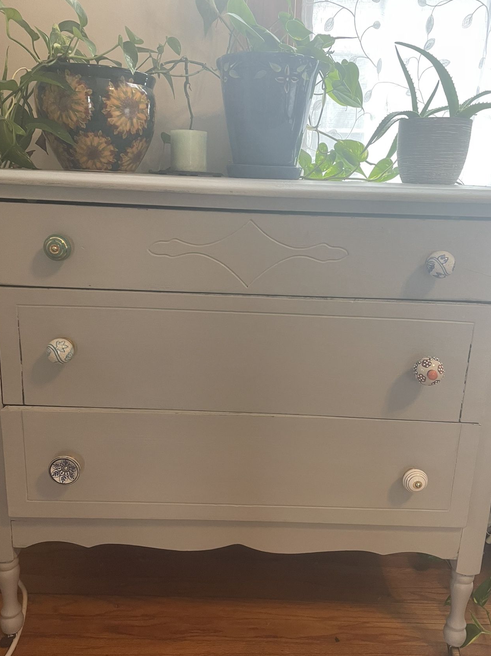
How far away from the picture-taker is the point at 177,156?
980 mm

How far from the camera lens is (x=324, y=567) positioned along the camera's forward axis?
1.11 metres

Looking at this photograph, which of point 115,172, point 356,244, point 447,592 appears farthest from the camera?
point 447,592

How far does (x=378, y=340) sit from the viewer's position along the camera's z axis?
75cm

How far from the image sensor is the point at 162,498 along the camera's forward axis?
0.81 m

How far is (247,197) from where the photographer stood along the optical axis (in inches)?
27.8

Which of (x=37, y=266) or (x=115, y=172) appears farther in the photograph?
(x=115, y=172)

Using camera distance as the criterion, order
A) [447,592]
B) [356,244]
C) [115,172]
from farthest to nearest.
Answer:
[447,592]
[115,172]
[356,244]

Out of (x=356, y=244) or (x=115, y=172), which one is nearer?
(x=356, y=244)

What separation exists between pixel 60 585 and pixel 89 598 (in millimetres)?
74

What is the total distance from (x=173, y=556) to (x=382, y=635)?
468 millimetres

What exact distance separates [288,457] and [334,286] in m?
0.28

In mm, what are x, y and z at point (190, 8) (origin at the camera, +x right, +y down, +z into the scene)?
(-109, -639, 1029)

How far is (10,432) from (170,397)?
251 mm

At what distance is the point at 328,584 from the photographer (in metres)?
1.06

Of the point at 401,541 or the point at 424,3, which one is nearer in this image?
the point at 401,541

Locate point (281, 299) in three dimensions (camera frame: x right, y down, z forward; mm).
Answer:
(53, -41, 736)

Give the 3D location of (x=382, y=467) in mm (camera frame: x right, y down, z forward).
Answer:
(218, 221, 797)

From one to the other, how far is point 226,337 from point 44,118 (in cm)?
47

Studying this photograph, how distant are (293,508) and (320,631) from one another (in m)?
0.31

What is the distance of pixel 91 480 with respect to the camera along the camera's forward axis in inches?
31.7

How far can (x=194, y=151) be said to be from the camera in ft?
3.21

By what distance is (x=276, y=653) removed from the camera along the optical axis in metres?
0.89
